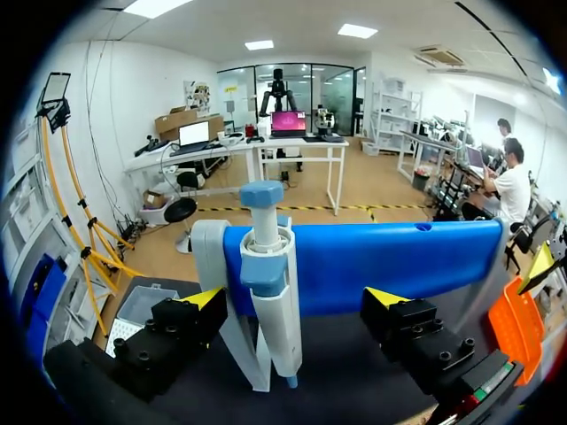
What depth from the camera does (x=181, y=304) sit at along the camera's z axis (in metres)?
0.070

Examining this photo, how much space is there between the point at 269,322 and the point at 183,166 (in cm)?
307.1

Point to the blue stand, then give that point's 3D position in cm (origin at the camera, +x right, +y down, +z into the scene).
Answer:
[399, 266], at (7.3, 3.1, 11.0)

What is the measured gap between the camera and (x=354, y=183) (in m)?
2.487

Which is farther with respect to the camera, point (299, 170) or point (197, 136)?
point (299, 170)

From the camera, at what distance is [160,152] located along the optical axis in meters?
1.409

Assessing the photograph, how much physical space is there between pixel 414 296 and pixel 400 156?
11.400ft

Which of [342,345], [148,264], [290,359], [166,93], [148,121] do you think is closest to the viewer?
[290,359]

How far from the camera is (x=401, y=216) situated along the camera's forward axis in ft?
6.130

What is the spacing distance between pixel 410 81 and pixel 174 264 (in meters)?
5.770

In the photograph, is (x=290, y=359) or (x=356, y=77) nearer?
(x=290, y=359)

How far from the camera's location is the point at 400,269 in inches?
4.35

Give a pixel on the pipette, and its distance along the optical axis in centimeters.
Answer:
(267, 275), 7.0 centimeters

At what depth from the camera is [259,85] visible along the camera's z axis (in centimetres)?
422.7

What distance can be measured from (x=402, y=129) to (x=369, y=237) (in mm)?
4917

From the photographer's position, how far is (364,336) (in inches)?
10.91

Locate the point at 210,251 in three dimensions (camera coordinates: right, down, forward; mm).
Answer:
(-46, 17, 100)

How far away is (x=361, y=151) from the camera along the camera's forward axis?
3788 mm

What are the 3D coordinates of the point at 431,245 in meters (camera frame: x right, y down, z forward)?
(0.098, 0.017, 0.104)
